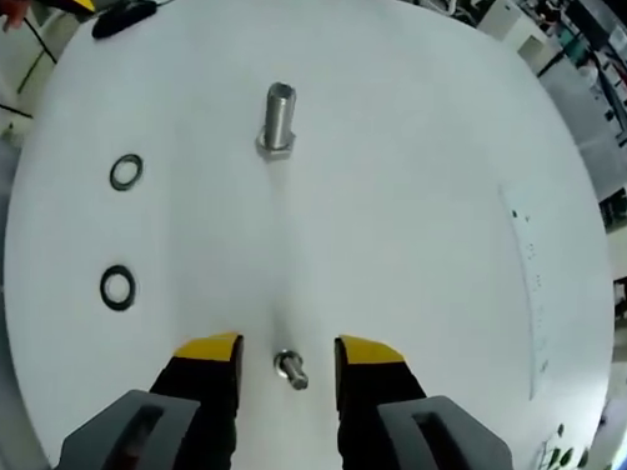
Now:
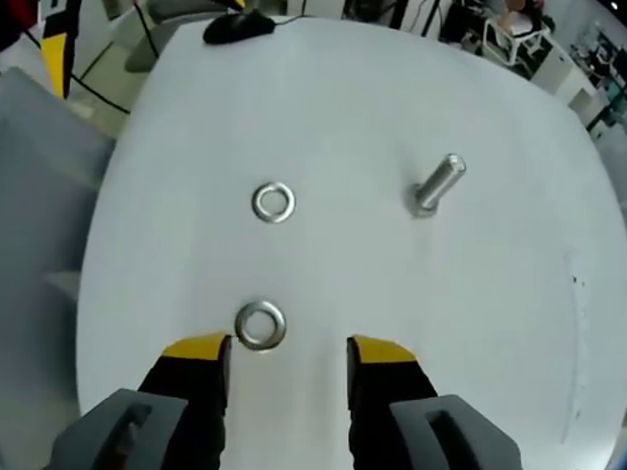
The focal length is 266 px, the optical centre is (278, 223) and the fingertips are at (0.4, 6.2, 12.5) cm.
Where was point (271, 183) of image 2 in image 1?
[127, 155]
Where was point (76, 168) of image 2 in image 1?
out of view
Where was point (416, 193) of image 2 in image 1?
[264, 135]
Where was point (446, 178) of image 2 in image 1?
[279, 111]
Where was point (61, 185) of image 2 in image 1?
out of view
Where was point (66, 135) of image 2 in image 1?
out of view
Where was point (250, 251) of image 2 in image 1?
[109, 220]
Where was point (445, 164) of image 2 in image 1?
[270, 96]
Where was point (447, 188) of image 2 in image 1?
[288, 121]
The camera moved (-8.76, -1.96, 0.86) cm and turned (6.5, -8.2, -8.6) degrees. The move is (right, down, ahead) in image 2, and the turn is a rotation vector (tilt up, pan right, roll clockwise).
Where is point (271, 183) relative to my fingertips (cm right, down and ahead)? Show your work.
In image 1: (127, 155)
Lens distortion: too large to triangulate
Depth by eye ≈ 21.5 cm
Right of the camera = (x − centre x) × depth / focal length = (271 − 278) × 21.5 / 266 = -0.6 cm
Down from the camera = (y − centre y) × depth / focal length = (183 − 223) × 21.5 / 266 = -3.2 cm
From the fingertips = (right, down, depth) − fingertips = (-0.6, -3.2, 21.5) − (0.4, 6.2, 12.5) = (-1.0, -9.4, 9.0) cm
If I closed now, would that point be between the fingertips? no
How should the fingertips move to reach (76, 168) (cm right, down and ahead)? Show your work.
In image 1: out of view, so can't triangulate
Depth by eye ≈ 20.7 cm
Right of the camera ≈ -20.4 cm
Down from the camera ≈ -5.6 cm
From the fingertips = (right, down, depth) − fingertips = (-20.4, -5.6, 20.7) − (0.4, 6.2, 12.5) = (-20.8, -11.8, 8.2) cm
If I closed now, would that point be between the fingertips? no
